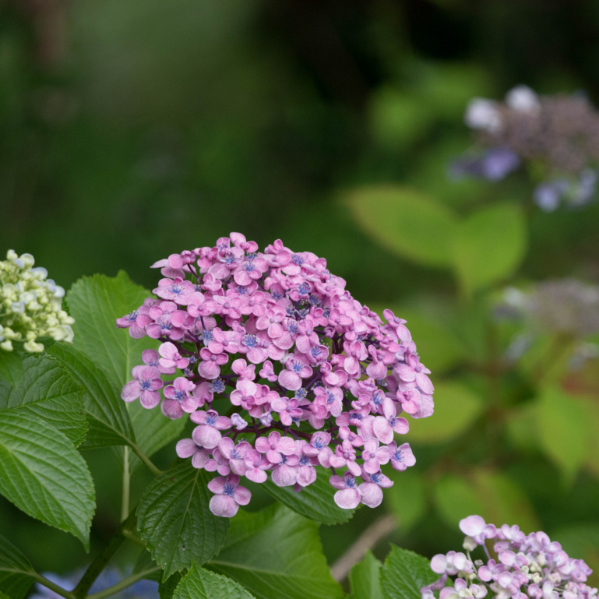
What width must the gripper clear to close on the green stem at (x=125, y=484), in cm? Format: JSON
=> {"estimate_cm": 0.4}
What's the as-the-crow-flies distance from the green hydrangea leaf at (x=103, y=328) to the green stem at (x=125, y=484), in cm? Format: JSON
=> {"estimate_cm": 7.8}
